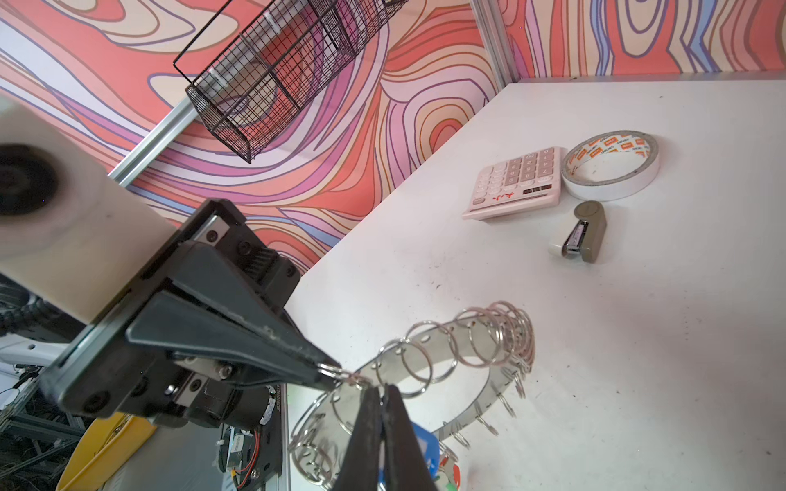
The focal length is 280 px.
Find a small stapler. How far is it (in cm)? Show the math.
Pixel: (582, 229)
Endpoints: (572, 254), (588, 201)
Span in pixels = √((588 − 572)² + (254 − 201)²) = 55 px
Actual span ≈ 6.0 cm
Distance = focal length × actual span / span in pixels = 280 × 6.0 / 55 = 30.5 cm
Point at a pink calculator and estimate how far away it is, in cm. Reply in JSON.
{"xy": [517, 185], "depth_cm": 38.9}
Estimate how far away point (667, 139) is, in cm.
32.6
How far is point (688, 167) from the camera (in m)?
0.293
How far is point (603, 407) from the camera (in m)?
0.221
